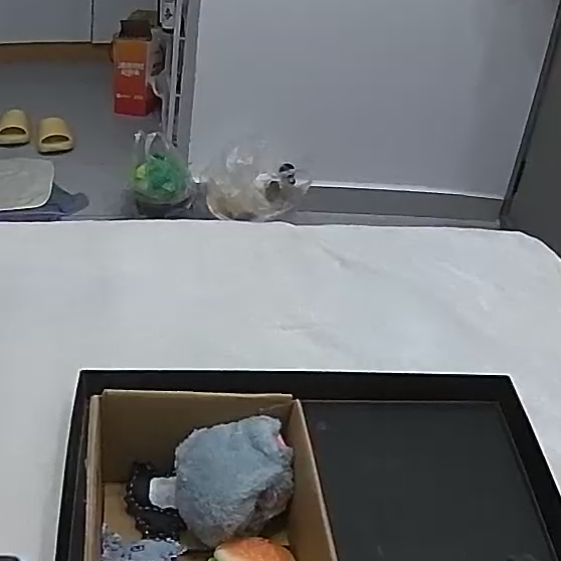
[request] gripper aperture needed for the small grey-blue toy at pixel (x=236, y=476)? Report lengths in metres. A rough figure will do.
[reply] I'd put it at 0.08 metres.
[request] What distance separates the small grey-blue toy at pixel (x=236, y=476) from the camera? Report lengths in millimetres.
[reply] It's 468 millimetres away.
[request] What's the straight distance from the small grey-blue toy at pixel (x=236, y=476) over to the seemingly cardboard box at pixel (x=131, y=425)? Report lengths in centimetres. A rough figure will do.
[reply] About 9 centimetres.
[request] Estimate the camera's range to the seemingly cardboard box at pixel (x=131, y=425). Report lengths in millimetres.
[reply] The depth is 504 millimetres.
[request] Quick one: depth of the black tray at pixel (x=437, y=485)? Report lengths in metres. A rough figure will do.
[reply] The depth is 0.58 metres.
